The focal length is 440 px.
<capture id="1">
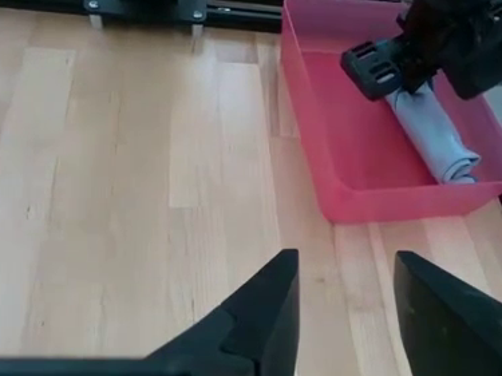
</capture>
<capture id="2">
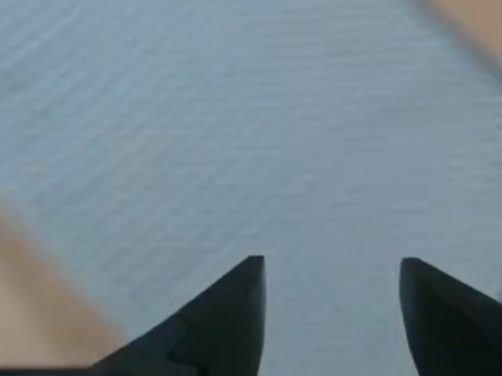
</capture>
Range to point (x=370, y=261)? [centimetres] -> Depth: 16.9cm.
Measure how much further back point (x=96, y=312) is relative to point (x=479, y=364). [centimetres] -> The gap is 10.5cm.
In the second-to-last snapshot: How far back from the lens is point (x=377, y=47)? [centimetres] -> Approximately 40.1cm.
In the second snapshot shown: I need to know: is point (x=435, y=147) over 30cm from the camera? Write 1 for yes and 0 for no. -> 0
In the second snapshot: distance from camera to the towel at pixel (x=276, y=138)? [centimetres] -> Somewhere near 17.8cm.
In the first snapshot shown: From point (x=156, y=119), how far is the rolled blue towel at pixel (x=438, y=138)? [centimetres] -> Approximately 27.9cm.
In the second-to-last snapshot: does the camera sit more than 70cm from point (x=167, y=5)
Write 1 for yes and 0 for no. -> 0
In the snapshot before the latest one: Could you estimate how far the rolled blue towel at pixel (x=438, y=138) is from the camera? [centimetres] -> 41.5cm, roughly.
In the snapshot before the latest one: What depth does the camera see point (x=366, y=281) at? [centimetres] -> About 36.2cm from the camera.
